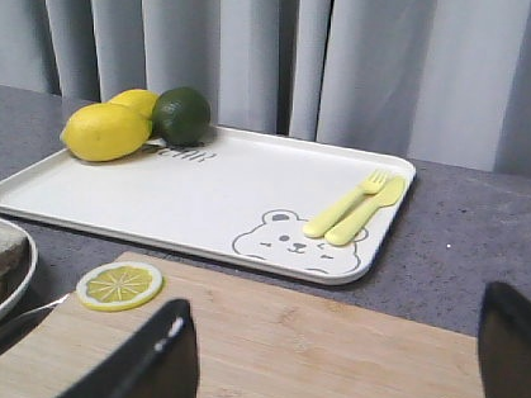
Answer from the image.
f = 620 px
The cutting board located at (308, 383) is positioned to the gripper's left.
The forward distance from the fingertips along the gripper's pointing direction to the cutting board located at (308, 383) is 213 millimeters.
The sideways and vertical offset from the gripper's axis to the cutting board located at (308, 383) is 18 millimeters to the left and 187 millimeters down.
